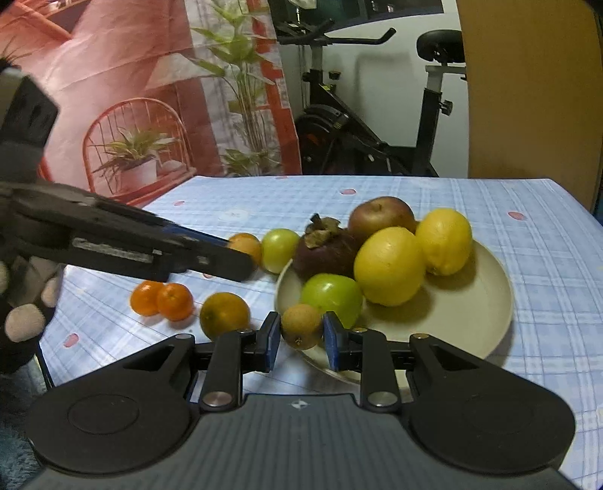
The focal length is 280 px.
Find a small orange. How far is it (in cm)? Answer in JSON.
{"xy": [174, 298], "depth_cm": 24.4}
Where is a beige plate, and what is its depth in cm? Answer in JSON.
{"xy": [466, 308], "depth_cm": 19.6}
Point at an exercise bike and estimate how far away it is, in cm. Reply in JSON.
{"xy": [335, 140], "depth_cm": 117.7}
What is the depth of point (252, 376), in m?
0.20
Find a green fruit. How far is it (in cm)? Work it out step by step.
Location: (325, 291)
Edge pixels: (308, 280), (361, 310)
Span in pixels = √((361 - 308)² + (310 - 280)²) = 61 px
Real span ≈ 4.3 cm
Distance = focal length × real span / span in pixels = 280 × 4.3 / 61 = 19.7 cm
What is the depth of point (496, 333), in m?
0.15
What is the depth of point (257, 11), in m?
0.88
